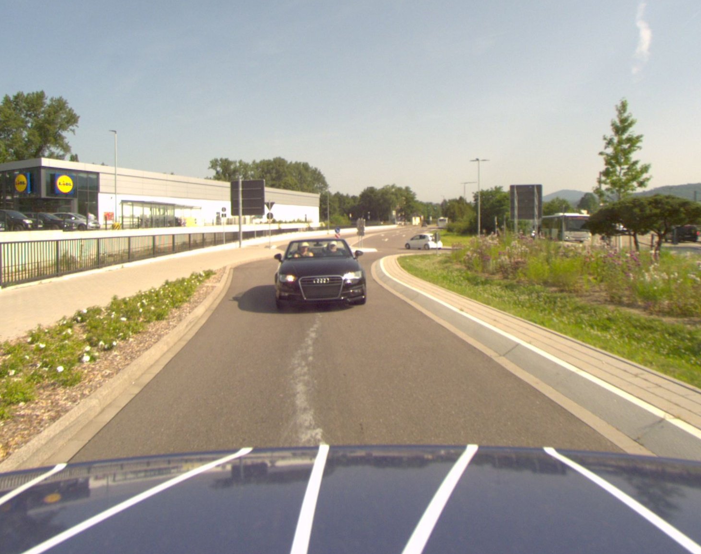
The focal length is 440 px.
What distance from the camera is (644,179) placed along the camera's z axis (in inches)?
714

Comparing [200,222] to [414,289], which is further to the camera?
[200,222]

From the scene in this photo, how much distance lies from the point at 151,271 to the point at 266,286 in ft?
22.9

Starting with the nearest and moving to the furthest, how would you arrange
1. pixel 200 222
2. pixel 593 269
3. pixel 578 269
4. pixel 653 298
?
pixel 653 298, pixel 578 269, pixel 593 269, pixel 200 222

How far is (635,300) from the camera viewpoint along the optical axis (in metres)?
7.81

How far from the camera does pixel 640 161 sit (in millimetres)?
18253

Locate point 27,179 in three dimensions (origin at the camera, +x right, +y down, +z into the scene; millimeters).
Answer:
(-31022, -9328, 39417)

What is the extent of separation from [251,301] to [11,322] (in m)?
4.76

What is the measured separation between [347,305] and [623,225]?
28.7 ft

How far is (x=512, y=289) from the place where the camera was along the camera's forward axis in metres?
10.9

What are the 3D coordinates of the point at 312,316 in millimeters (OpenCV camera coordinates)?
(-751, 731, 8459)

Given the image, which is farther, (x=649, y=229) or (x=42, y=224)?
(x=42, y=224)

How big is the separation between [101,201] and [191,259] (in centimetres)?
3059

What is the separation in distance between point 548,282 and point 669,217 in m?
4.92

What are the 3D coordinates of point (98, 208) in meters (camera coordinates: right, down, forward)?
(-27.59, -7.50, 45.71)

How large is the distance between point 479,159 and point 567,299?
3376cm

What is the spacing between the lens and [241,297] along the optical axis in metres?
11.1

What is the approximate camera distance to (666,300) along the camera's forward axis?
733 cm

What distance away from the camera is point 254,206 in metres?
35.0

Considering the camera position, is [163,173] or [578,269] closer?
[578,269]

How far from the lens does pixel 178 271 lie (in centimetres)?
1754

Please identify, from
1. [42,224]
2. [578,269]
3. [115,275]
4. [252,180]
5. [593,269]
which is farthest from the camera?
[252,180]

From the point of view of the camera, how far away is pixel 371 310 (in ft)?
28.8
